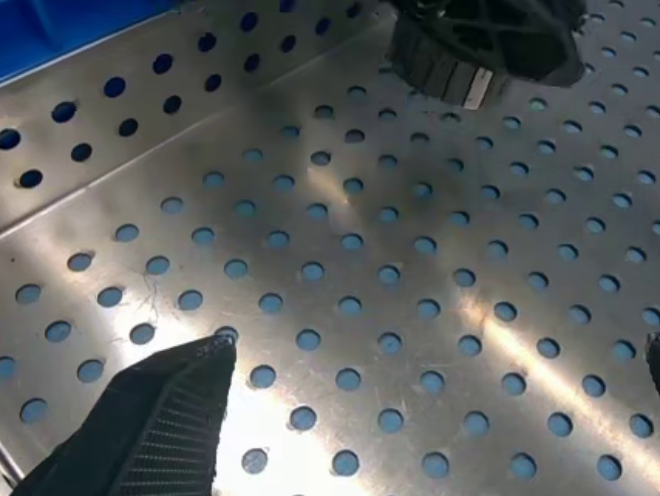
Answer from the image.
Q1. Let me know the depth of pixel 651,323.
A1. 17.9 cm

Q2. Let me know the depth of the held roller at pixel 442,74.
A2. 17.3 cm

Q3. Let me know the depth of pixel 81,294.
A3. 17.9 cm

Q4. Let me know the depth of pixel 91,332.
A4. 17.2 cm

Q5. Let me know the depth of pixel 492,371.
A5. 16.8 cm

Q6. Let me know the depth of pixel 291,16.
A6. 22.1 cm

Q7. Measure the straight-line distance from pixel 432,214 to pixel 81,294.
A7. 11.0 cm

